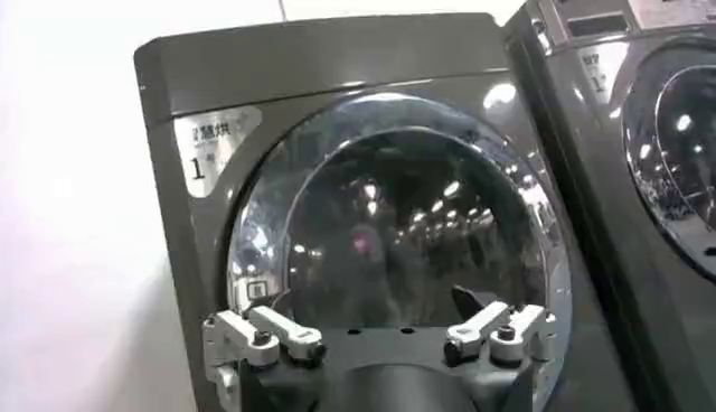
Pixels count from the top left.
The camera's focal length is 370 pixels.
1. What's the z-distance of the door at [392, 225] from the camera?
61.2 cm.
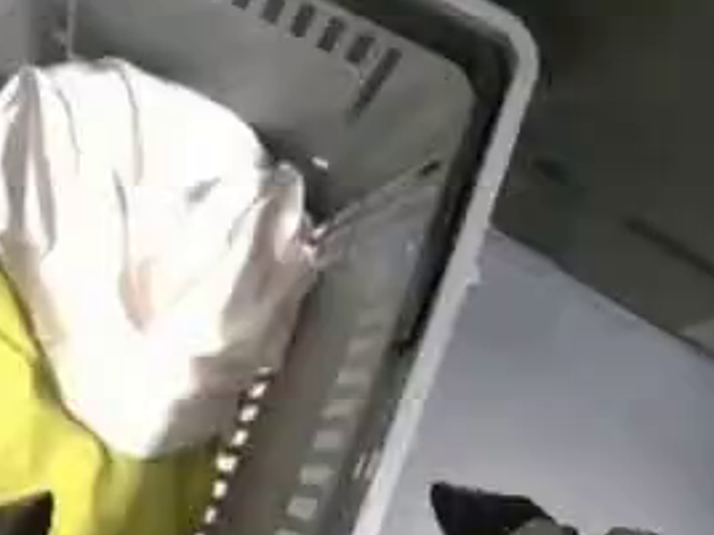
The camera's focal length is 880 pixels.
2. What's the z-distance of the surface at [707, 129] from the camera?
49.0 cm.
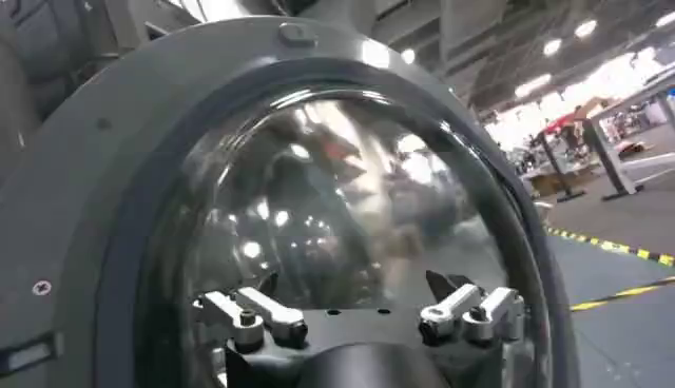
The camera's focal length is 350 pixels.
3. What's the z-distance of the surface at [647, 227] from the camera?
212.6 cm.
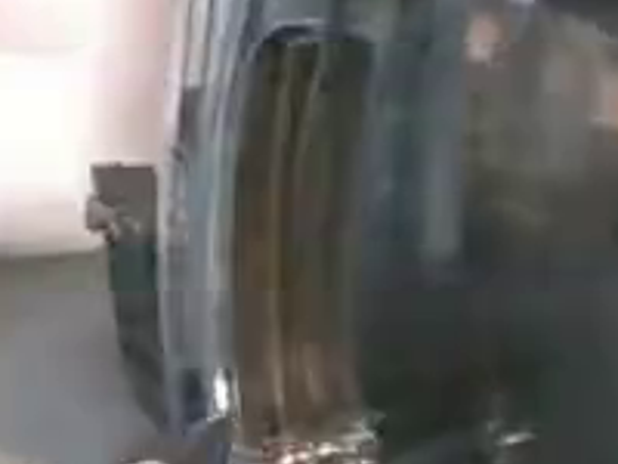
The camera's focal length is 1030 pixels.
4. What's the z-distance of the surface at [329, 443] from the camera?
39.5 cm.
